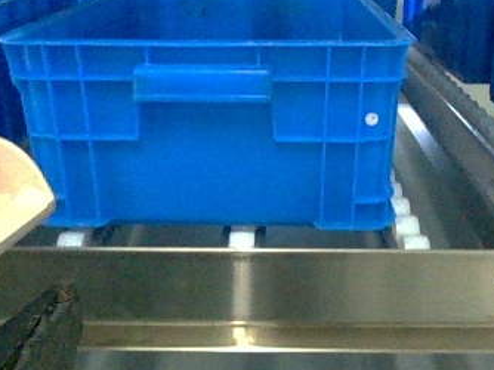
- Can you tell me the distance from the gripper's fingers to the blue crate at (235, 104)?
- Estimated at 36.9 cm.
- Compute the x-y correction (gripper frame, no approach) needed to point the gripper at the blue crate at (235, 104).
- Shift 3.8 cm to the left and 11.3 cm down.
